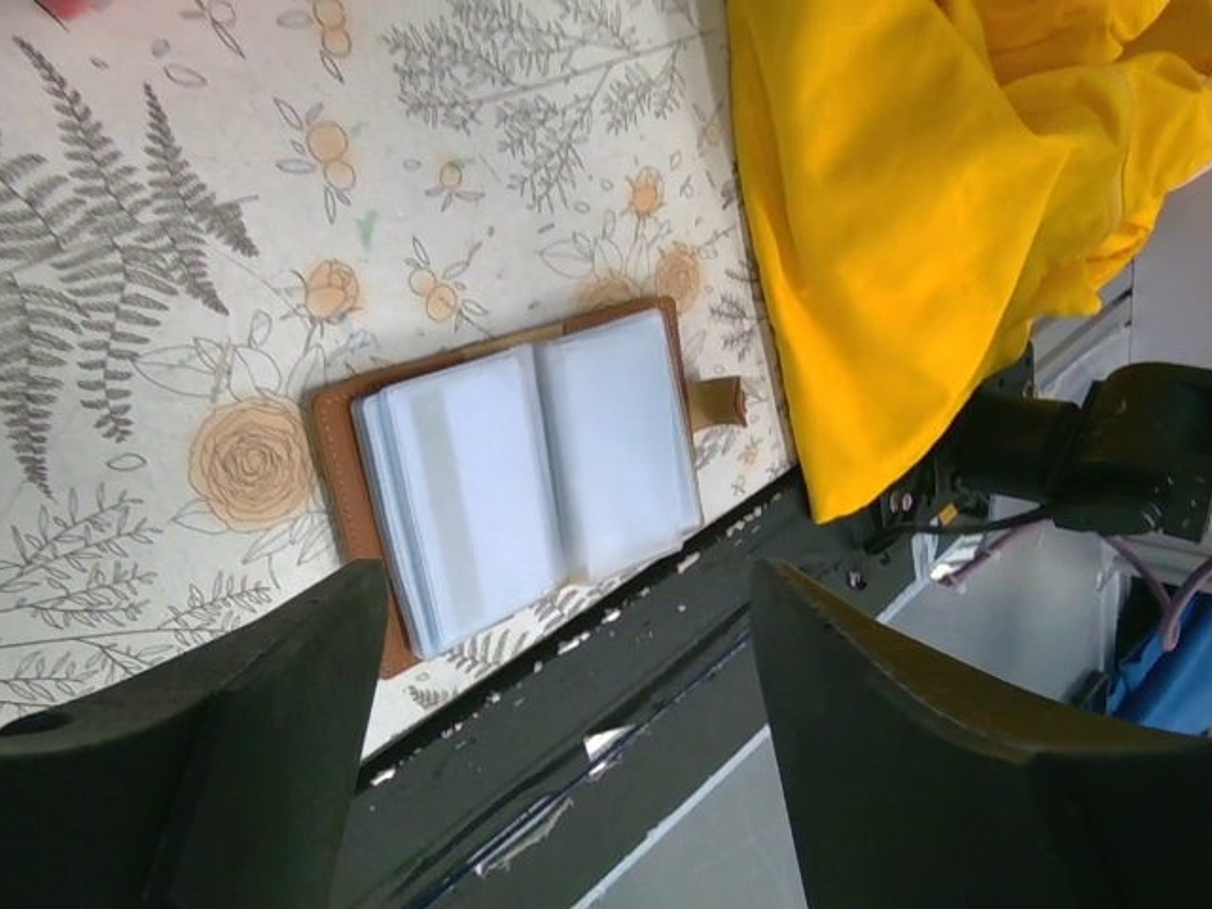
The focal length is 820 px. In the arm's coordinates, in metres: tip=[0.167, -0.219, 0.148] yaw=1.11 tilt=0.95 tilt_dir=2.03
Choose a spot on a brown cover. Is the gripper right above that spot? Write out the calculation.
Brown cover: at (330, 402)
Going straight down, the gripper lands at: (291, 465)
Gap right in the image: about 0.011 m
Gap up in the image: about 0.020 m
Image right, in the arm's axes = (cos(yaw), sin(yaw)) = (cos(1.11), sin(1.11)) = (0.445, 0.896)
Image up, in the arm's axes = (-sin(yaw), cos(yaw)) = (-0.896, 0.445)
Move = gap right * image right + gap up * image up = 0.011 * (0.445, 0.896) + 0.020 * (-0.896, 0.445) = (-0.013, 0.019) m
New position = tip + move = (0.167, -0.219) + (-0.013, 0.019) = (0.154, -0.200) m
Length of the move = sqrt((-0.013)^2 + 0.019^2) = 0.023 m
Lined up (within 0.02 m)? 0.023 >= 0.02, so no
